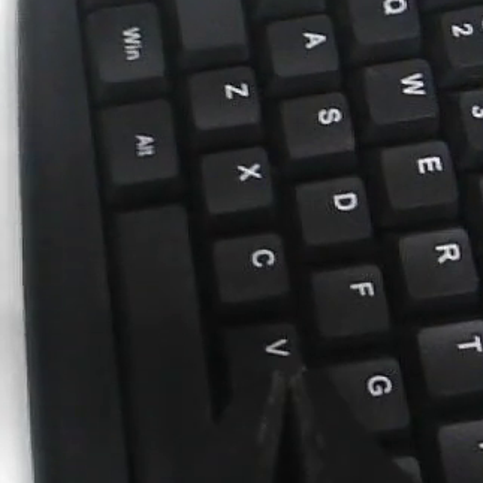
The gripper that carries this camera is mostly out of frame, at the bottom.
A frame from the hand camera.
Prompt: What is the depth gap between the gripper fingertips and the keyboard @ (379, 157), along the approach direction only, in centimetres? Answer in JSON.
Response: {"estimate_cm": 5}

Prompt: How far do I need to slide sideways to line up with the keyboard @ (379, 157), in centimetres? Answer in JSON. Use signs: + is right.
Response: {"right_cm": 2}

